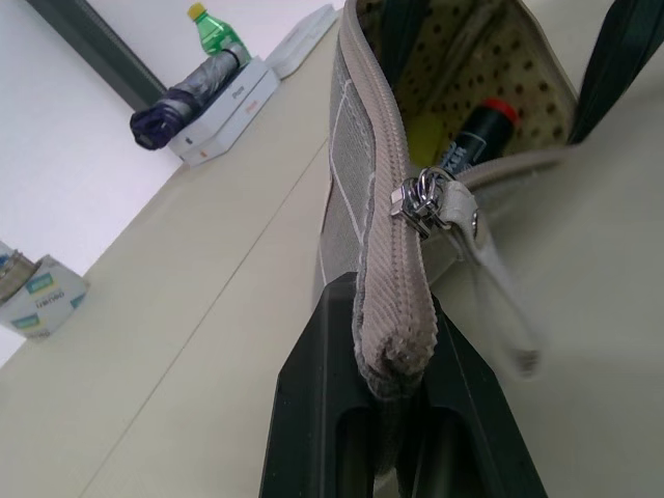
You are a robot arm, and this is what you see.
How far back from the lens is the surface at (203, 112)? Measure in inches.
It's 21.6 in away.
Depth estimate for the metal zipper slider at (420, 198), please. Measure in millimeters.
About 69 mm from the camera.
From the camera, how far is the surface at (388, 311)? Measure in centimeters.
Approximately 6.0 cm.
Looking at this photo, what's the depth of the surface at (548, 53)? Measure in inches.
Roughly 6.2 in.
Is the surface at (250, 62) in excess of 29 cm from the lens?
Yes.
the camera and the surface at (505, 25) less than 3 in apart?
No.
